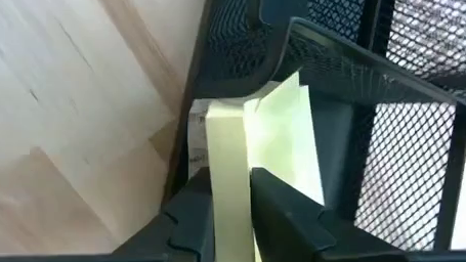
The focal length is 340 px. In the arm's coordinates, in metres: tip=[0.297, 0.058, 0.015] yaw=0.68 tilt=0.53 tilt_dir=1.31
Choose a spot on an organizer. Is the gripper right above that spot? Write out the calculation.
Organizer: pixel (374, 136)
Going straight down, the gripper lands at: (203, 166)
Error right in the image ≈ 0.096 m
Error up in the image ≈ 0.009 m
Image right, in the arm's axes = (cos(yaw), sin(yaw)) = (cos(0.68), sin(0.68)) = (0.778, 0.629)
Image up, in the arm's axes = (-sin(yaw), cos(yaw)) = (-0.629, 0.778)
Move = error right · image right + error up · image up = 0.096 · (0.778, 0.629) + 0.009 · (-0.629, 0.778) = (0.069, 0.067) m
New position = tip + move = (0.297, 0.058) + (0.069, 0.067) = (0.366, 0.125) m
Length of the move = √(0.069² + 0.067²) = 0.096 m
Lined up (within 0.02 m)? 0.096 ≥ 0.02, so no
